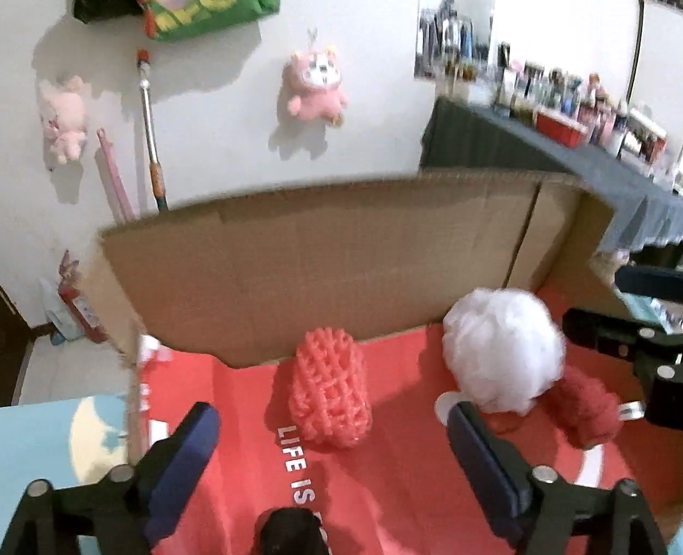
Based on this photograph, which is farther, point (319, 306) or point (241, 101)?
point (241, 101)

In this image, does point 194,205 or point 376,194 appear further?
point 376,194

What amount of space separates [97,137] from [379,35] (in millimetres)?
900

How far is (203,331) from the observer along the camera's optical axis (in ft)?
0.663

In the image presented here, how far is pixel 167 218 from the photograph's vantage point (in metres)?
0.149

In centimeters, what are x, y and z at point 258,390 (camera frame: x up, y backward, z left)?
(-8.0, -22.4, 5.9)

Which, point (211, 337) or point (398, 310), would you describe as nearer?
point (211, 337)

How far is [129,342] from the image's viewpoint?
0.511ft

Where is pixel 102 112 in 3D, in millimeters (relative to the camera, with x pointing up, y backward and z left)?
(518, -711, 694)

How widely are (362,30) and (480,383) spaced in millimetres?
1017

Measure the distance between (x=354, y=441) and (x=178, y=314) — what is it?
0.426 ft

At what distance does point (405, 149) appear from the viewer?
112.0cm

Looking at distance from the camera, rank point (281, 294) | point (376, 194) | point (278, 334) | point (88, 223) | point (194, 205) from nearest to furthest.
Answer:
point (194, 205), point (376, 194), point (281, 294), point (278, 334), point (88, 223)

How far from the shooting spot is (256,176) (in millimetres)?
1042

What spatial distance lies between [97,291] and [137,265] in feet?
0.096

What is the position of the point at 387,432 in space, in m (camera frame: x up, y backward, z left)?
(-0.102, -0.203, -0.031)

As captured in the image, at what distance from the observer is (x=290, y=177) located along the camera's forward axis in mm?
1080

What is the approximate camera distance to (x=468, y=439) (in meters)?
0.087

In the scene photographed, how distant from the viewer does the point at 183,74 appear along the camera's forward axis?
29.36 inches

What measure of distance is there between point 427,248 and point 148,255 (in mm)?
169

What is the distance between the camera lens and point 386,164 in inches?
45.00

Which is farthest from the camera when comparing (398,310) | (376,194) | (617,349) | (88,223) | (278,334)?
(88,223)

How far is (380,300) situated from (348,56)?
92.7cm
